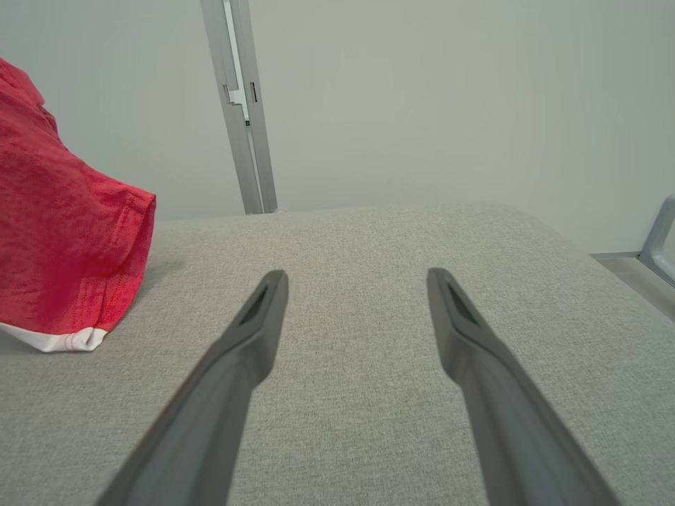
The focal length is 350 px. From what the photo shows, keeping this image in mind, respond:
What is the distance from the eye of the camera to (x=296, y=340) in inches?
10.30

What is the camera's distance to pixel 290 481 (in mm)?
183

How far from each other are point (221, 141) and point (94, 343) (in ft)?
1.748

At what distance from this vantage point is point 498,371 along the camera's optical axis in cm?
6.9

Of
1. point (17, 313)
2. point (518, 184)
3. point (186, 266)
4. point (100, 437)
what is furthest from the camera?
point (518, 184)

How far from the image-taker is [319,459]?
19.2cm

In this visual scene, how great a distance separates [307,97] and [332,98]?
48 mm

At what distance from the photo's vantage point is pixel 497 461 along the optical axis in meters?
0.060

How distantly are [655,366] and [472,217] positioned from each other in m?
0.253

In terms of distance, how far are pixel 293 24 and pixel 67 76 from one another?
1.407ft

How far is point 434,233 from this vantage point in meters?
0.405

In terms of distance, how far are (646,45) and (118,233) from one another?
94.8 centimetres

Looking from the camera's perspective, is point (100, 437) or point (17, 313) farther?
point (17, 313)

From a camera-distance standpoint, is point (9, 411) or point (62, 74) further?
point (62, 74)

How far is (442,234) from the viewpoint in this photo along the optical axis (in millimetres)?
402

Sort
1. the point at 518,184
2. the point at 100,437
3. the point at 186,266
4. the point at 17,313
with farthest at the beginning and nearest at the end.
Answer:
the point at 518,184 → the point at 186,266 → the point at 17,313 → the point at 100,437

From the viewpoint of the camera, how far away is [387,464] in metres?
0.189

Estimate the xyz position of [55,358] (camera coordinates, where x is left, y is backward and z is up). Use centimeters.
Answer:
(20.8, -25.2, -7.8)

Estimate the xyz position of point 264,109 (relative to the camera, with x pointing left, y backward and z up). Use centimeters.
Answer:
(14.3, -68.1, 28.3)

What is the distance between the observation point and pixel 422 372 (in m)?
0.236

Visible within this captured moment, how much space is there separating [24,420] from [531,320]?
366 millimetres

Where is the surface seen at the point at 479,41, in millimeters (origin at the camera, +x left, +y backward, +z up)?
(-267, -632, 396)

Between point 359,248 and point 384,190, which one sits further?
point 384,190
